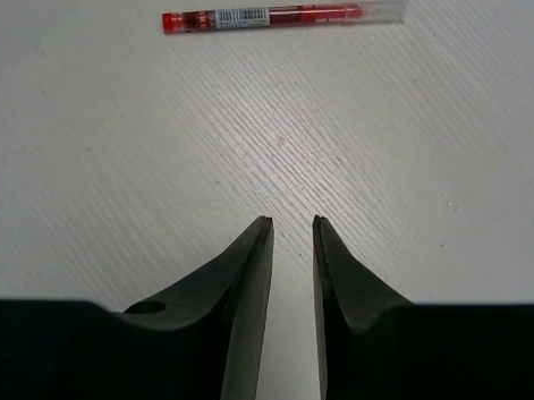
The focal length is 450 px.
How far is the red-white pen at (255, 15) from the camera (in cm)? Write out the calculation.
Actual size ≈ 14.2 cm
Edges: (162, 21), (405, 8)
Apparent size = √((405 − 162)² + (21 − 8)²) = 243 px
Depth = focal length × actual size ÷ apparent size = 450 × 14.2 ÷ 243 = 26.3 cm
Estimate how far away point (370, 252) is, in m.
0.245
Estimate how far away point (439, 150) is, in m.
0.260
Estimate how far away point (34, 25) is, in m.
0.234
